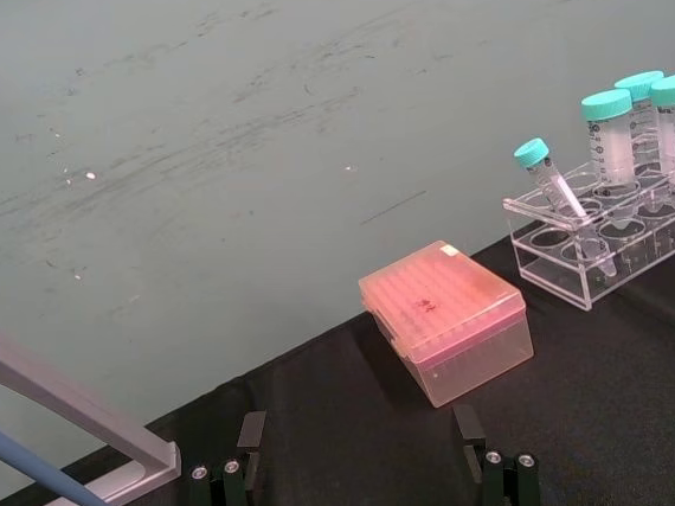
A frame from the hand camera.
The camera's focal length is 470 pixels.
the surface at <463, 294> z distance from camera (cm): 32.5
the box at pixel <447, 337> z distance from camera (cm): 30.1
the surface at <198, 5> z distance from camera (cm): 57.6
